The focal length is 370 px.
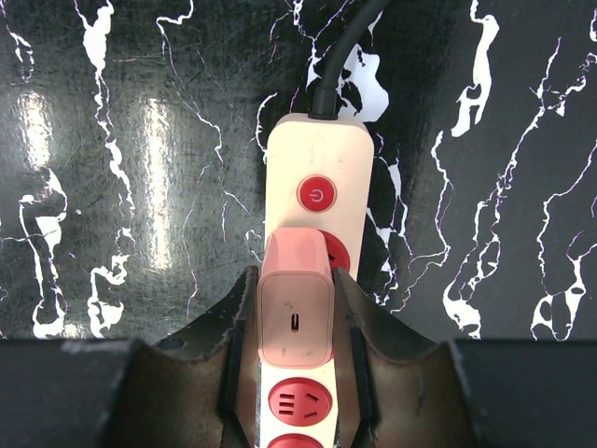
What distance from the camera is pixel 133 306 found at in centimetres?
22.5

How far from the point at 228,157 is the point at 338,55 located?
0.07 metres

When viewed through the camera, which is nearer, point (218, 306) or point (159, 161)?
point (218, 306)

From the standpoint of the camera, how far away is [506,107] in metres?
0.17

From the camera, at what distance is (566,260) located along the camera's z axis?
199 millimetres

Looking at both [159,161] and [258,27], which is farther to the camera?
[159,161]

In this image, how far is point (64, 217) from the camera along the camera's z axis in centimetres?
20.4

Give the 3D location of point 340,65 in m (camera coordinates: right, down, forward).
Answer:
(0.016, -0.070, 0.157)

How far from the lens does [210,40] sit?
0.545 feet

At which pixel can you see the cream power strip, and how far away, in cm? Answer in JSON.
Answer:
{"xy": [317, 154], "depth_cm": 15.4}

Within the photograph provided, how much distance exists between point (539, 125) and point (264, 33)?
0.14 metres

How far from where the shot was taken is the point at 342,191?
0.16 m

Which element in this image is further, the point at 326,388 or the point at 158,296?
the point at 158,296

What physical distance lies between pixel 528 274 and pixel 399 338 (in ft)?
0.56

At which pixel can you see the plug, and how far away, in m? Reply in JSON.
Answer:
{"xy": [297, 313], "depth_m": 0.130}

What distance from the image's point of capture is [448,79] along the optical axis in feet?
0.55

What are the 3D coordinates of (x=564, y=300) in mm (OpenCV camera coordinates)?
(152, 42, 208)

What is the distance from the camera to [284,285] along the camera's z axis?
0.13 metres

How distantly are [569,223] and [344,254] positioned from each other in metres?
0.12
